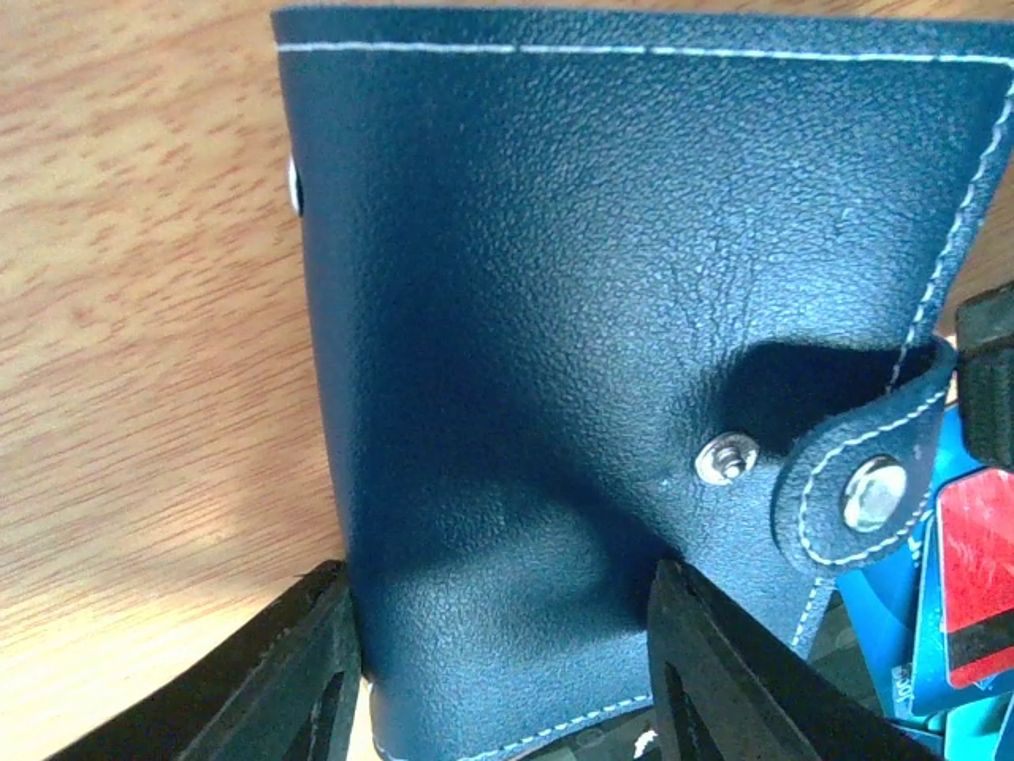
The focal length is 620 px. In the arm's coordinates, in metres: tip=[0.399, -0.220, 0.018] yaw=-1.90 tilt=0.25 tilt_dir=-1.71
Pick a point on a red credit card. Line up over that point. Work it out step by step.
Red credit card: at (976, 503)
Going straight down, the gripper lands at: (506, 595)
Offset right in the picture ~ 0.096 m
Offset up in the picture ~ -0.001 m
Picture right, in the arm's axes = (cos(yaw), sin(yaw)) = (cos(-1.90), sin(-1.90)) = (-0.323, -0.946)
Picture up, in the arm's axes = (-sin(yaw), cos(yaw)) = (0.946, -0.323)
Move = offset right * picture right + offset up * picture up = 0.096 * (-0.323, -0.946) + (-0.001) * (0.946, -0.323) = (-0.032, -0.090) m
Goal = tip + move = (0.399, -0.220) + (-0.032, -0.090) = (0.367, -0.310) m
Distance to move = sqrt((-0.032)**2 + (-0.090)**2) = 0.096 m
Lined up before the move (within 0.02 m)? 0.096 >= 0.02, so no
